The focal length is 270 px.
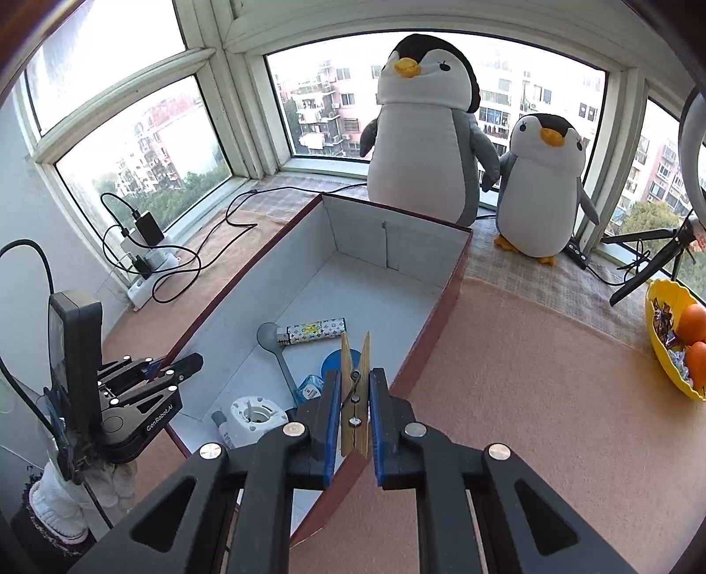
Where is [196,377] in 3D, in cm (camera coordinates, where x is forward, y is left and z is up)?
(24.6, 16.7, -7.4)

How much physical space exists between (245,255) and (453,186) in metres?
0.341

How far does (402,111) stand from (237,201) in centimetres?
42.5

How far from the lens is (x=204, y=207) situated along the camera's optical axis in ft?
1.733

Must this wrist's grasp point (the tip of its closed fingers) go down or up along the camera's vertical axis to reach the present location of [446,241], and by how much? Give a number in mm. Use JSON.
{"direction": "up", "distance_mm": 106}

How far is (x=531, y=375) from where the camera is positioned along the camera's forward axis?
24.9 cm

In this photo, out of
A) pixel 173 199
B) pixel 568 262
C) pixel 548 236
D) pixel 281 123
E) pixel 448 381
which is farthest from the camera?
pixel 281 123

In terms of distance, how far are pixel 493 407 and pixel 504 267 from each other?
0.203 m

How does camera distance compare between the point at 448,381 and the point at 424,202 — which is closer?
the point at 448,381

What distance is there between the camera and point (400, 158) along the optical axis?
32.9 cm

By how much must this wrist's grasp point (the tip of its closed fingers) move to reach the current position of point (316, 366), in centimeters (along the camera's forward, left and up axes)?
(16.5, 4.4, -2.9)

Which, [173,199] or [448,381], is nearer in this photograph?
[448,381]

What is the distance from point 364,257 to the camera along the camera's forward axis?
0.373 metres

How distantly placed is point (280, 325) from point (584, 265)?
46.9cm

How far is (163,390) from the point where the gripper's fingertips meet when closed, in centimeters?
15.8

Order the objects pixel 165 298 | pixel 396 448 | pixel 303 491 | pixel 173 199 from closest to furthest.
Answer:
pixel 396 448
pixel 303 491
pixel 165 298
pixel 173 199

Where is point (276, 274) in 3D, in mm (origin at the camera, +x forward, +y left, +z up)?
(304, 90, 37)

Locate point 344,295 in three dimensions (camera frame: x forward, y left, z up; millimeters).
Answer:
(347, 12, 15)

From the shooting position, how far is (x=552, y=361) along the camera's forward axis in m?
0.252

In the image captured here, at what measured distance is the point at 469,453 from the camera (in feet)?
0.229

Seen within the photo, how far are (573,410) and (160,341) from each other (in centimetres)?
56.6

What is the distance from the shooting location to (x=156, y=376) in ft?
0.642

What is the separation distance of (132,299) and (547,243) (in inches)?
27.22

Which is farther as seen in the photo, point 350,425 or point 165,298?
point 165,298

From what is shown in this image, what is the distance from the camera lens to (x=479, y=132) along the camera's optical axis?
10.93 inches

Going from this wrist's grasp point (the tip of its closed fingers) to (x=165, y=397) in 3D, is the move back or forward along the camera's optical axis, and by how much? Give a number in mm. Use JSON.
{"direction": "forward", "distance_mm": 30}

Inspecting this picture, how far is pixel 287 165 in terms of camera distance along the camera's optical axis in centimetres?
58.9
